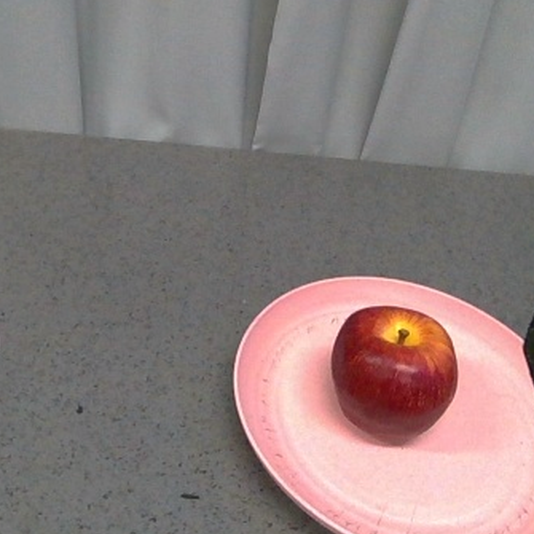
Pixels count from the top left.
**To protect a centred gripper from the apple, on which side should a bumper pad go, right or left?**
right

**Which way should the gripper move sideways to bump into the apple, left or right, from the camera's view?**
right

**To look directly at the plate @ <469, 498>, should a person facing the camera head-on turn left or right?**
left

